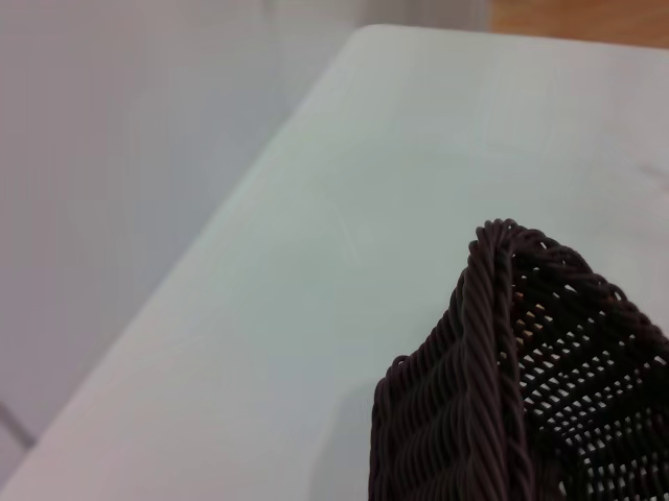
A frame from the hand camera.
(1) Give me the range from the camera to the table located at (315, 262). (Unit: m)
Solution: It's roughly 0.527 metres from the lens.
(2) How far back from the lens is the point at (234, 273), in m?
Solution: It's 0.532 metres away.
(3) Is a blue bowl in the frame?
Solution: Nope
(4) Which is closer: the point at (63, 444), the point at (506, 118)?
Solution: The point at (63, 444) is the nearer one.
